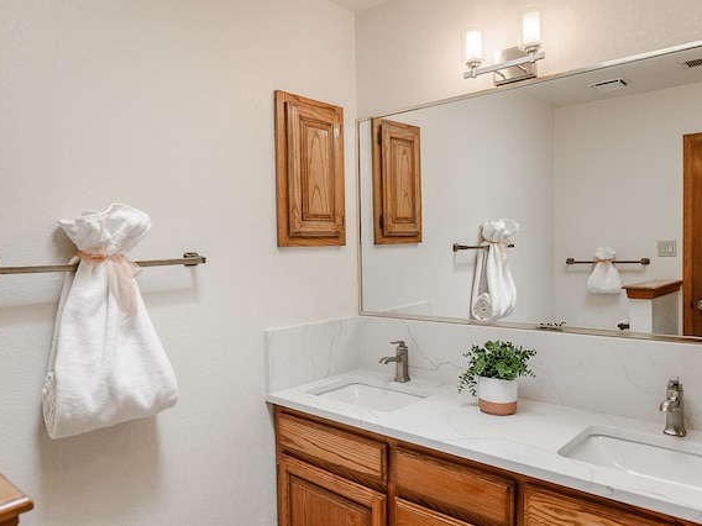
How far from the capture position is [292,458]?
200 centimetres

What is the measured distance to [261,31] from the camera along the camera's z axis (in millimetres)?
2004

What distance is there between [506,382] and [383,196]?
1.01 metres

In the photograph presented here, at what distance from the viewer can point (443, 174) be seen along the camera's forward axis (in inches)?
85.3

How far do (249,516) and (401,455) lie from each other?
74 centimetres

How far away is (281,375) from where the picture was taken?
2.07 metres

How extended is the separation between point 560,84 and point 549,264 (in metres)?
0.63

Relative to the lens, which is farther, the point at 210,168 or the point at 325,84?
the point at 325,84

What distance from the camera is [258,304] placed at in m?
2.01

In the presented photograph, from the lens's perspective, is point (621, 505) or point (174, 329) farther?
point (174, 329)

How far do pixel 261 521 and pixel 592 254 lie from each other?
62.1 inches

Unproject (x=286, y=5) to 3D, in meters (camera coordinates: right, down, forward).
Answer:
(-0.26, -1.04, 2.10)

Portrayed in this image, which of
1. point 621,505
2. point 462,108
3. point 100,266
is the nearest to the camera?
point 621,505

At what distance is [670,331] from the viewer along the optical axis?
64.2 inches

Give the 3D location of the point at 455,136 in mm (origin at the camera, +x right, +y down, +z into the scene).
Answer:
(419, -509, 2098)

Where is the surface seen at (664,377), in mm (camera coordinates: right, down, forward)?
(966, 353, 1614)

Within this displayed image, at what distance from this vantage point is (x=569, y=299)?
182 centimetres

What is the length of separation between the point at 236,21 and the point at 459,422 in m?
1.61

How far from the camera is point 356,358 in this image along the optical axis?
2.42m

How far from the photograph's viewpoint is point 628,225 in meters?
1.70

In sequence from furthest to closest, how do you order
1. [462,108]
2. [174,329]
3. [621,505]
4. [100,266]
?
[462,108], [174,329], [100,266], [621,505]

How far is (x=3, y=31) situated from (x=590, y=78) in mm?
1763

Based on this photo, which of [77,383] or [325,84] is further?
[325,84]
